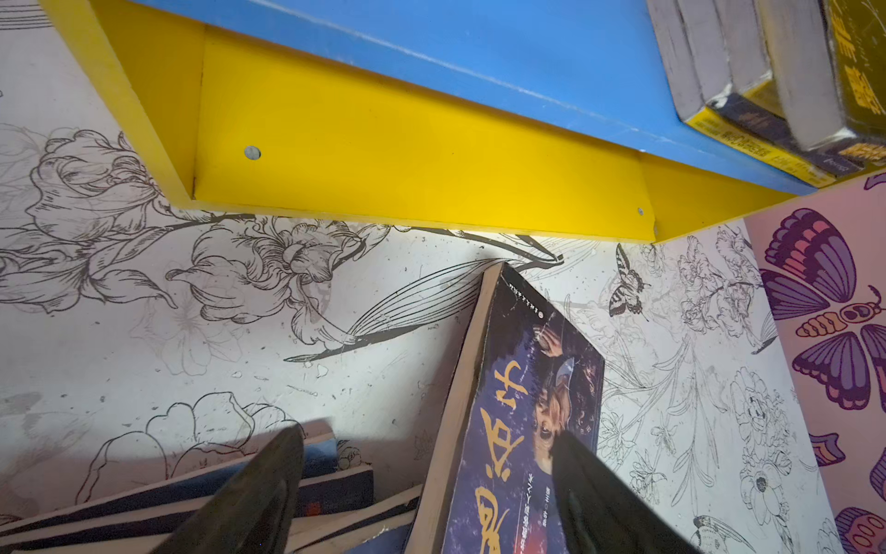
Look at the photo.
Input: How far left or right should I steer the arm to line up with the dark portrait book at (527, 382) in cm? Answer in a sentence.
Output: The horizontal offset in the image from the tool tip to the dark portrait book at (527, 382) is 7.8 centimetres to the right.
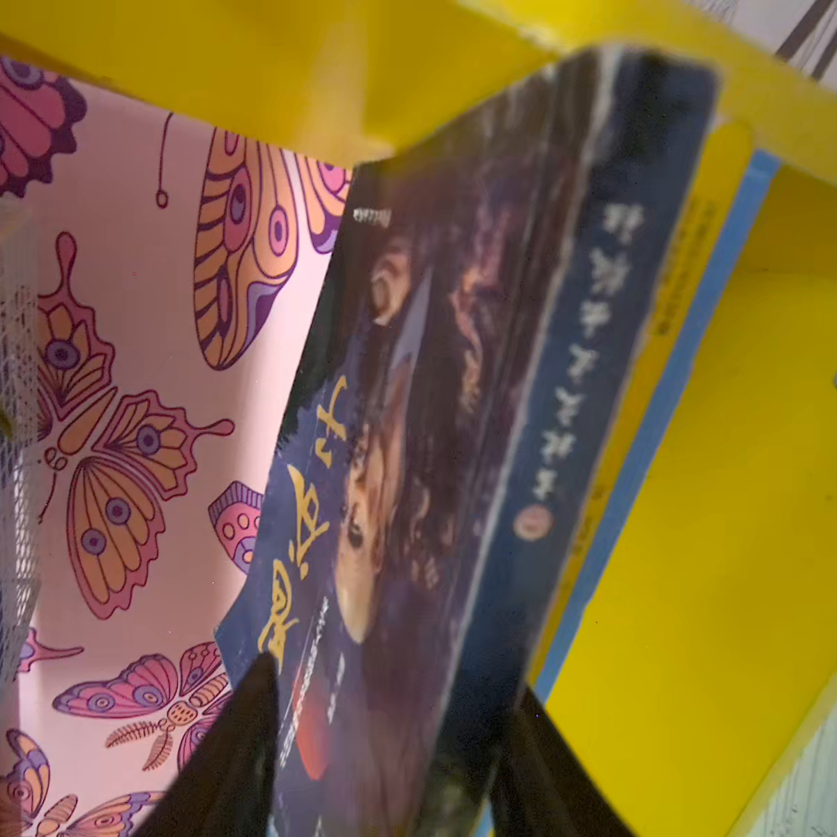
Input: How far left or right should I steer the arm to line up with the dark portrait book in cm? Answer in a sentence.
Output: The horizontal offset in the image from the tool tip to the dark portrait book is 1.9 centimetres to the right.
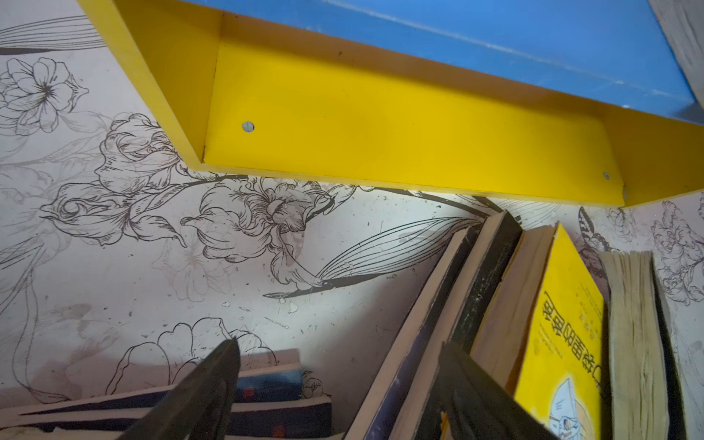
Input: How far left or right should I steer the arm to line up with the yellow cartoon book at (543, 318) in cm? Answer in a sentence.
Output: The horizontal offset in the image from the tool tip to the yellow cartoon book at (543, 318) is 13.2 centimetres to the right.
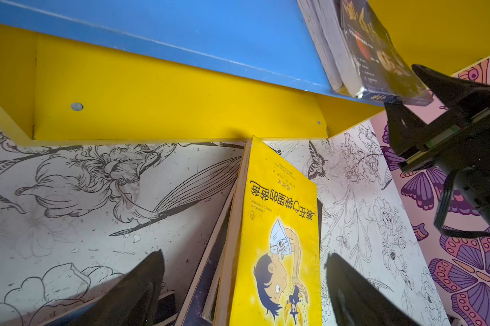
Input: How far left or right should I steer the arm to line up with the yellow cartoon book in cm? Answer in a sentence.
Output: The horizontal offset in the image from the tool tip to the yellow cartoon book is 2.6 centimetres to the right.
